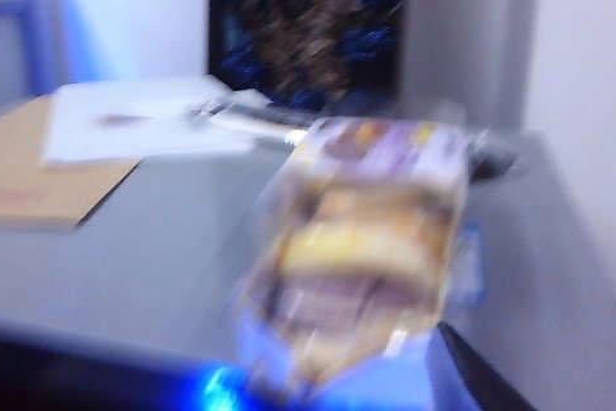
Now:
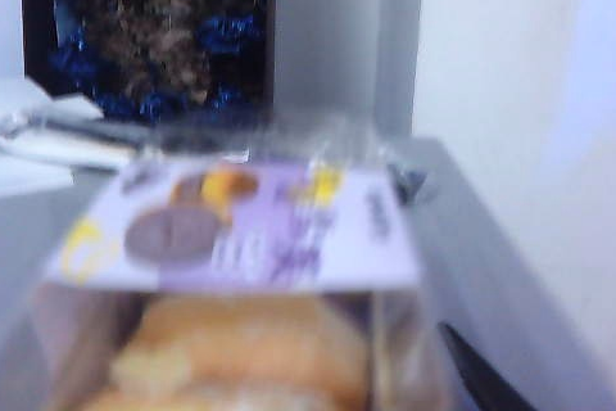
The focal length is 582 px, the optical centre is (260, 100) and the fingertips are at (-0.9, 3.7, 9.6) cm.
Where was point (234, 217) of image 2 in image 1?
[376, 143]
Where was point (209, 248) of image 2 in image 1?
[363, 155]
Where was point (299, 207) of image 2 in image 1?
[410, 139]
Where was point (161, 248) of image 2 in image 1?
[337, 158]
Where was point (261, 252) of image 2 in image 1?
[388, 158]
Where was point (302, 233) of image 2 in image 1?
[407, 154]
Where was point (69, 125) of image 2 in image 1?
[251, 108]
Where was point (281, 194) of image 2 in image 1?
[401, 133]
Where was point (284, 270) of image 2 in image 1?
[398, 165]
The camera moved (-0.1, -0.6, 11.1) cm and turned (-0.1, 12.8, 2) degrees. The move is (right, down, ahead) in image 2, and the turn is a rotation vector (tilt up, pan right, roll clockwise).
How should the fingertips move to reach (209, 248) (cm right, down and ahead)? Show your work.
Match in image 1: (363, 155)
Lens distortion: small
Without the rotation = (363, 155) rotated by (0.1, -12.8, -2) degrees = (234, 152)
Parallax in y = 152 − 248 = -96 px
Pixels from centre = 152 − 100 = 52 px
Depth = (focal length × move down − pixels from centre × move ahead) ÷ parallax = (582 × (-0.6) − 52 × 11.1) ÷ (-96) = (-349.2 − 577.2) ÷ (-96) = -926.4 ÷ (-96) = 9.7 cm
Right of the camera = (x − centre x) × depth ÷ focal length = (209 − 260) × 9.7 ÷ 582 = -0.8 cm
Down from the camera = (y − centre y) × depth ÷ focal length = (248 − 100) × 9.7 ÷ 582 = 2.5 cm
From the fingertips = (right, down, depth) − fingertips = (-0.8, 2.5, 9.7) − (-0.9, 3.7, 9.6) = (0.1, -1.2, 0.1) cm
Between the fingers? maybe
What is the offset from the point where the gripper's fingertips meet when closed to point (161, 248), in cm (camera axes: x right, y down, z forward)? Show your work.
Match in image 1: (337, 158)
Lens distortion: small
Without the rotation = (337, 158) rotated by (0.1, -12.8, -2) degrees = (208, 156)
Parallax in y = 156 − 248 = -92 px
Pixels from centre = 156 − 100 = 56 px
Depth = (focal length × move down − pixels from centre × move ahead) ÷ parallax = (582 × (-0.6) − 56 × 11.1) ÷ (-92) = (-349.2 − 621.6) ÷ (-92) = -970.8 ÷ (-92) = 10.6 cm
Right of the camera = (x − centre x) × depth ÷ focal length = (161 − 260) × 10.6 ÷ 582 = -1.8 cm
Down from the camera = (y − centre y) × depth ÷ focal length = (248 − 100) × 10.6 ÷ 582 = 2.7 cm
From the fingertips = (right, down, depth) − fingertips = (-1.8, 2.7, 10.6) − (-0.9, 3.7, 9.6) = (-0.9, -1.0, 1.0) cm
Between the fingers? maybe
